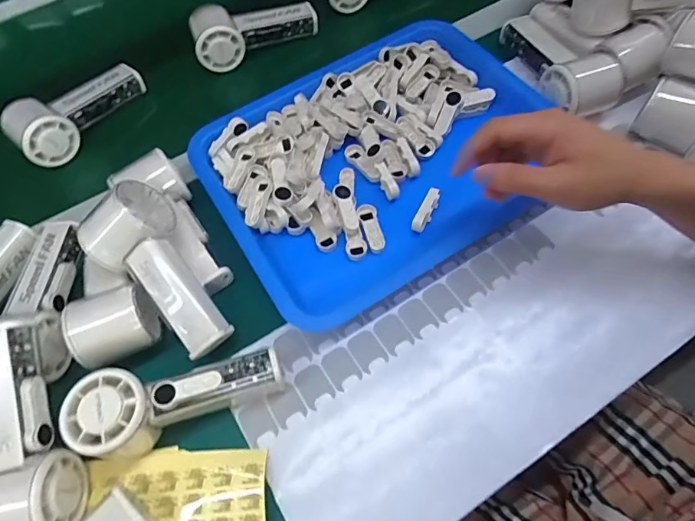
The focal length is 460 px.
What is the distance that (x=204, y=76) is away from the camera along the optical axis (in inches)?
22.13

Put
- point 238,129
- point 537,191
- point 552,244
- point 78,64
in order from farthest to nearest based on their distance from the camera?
point 78,64 → point 238,129 → point 552,244 → point 537,191

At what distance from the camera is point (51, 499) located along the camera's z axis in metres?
0.302

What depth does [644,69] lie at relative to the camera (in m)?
0.464

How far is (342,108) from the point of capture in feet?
1.532

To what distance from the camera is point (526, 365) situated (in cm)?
37.3

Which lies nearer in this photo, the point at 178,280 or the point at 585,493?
the point at 178,280

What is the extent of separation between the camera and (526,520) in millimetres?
503

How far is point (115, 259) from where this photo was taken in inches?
14.80

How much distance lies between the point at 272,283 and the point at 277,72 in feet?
1.185

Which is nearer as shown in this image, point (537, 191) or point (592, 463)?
point (537, 191)

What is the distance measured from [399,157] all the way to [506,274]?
15.7 cm

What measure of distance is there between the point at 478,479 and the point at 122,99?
0.549 m

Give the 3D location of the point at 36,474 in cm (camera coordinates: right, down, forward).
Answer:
(-20.9, 14.4, 30.4)

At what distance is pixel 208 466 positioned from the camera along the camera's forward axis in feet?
1.130

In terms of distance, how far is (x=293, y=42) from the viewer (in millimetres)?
595

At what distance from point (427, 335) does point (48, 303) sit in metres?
0.322

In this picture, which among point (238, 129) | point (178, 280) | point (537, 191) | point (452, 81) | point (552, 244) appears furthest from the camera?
point (452, 81)

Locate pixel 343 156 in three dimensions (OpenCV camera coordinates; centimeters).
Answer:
(-0.4, -10.8, 47.5)

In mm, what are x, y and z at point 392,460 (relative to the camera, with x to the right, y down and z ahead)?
(34, 153, 350)

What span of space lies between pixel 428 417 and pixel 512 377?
0.075 m

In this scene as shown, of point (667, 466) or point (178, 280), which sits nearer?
point (178, 280)

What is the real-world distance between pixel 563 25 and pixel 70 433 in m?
0.614
